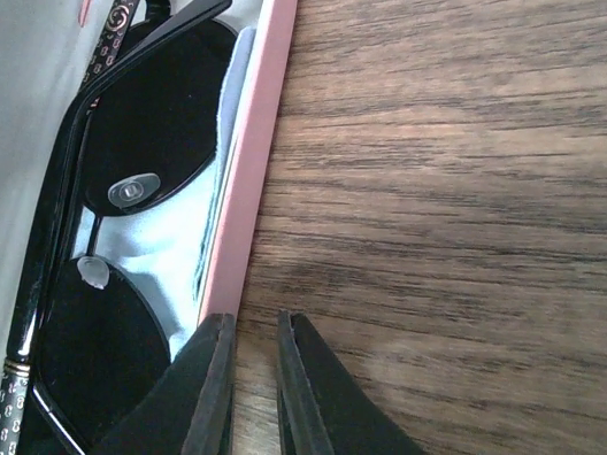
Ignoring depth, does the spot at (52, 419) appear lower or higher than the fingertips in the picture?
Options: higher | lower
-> lower
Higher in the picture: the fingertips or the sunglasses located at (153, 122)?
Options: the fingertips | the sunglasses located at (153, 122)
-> the sunglasses located at (153, 122)
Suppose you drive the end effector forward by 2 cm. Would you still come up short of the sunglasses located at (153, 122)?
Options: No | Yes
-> Yes
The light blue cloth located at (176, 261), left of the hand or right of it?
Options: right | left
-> left
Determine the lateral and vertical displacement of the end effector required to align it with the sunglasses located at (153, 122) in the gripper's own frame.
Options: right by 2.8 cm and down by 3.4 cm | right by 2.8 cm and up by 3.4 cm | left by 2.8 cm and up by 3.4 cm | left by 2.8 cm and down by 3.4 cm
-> left by 2.8 cm and up by 3.4 cm
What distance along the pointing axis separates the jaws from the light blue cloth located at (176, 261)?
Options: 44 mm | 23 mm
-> 23 mm
